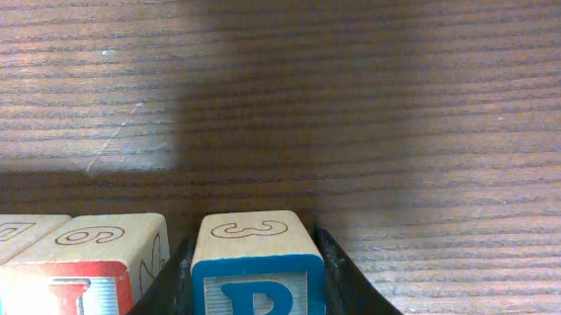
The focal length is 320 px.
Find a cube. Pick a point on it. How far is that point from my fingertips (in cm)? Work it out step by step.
Where the fingertips would meet: pixel (247, 264), depth ≈ 9.5 cm
Cube: pixel (258, 261), depth ≈ 7.2 cm
Ahead = object depth − fingertip depth = 7.2 − 9.5 = -2.3 cm
Right of the fingertips ≈ 0.3 cm
Down from the fingertips ≈ -0.9 cm
Distance = √(ahead² + right² + down²) = √((-2.3)² + 0.3² + (-0.9)²) = 2.5 cm
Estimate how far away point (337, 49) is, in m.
0.092
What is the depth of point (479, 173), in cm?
9.6
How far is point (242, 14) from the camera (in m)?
0.091
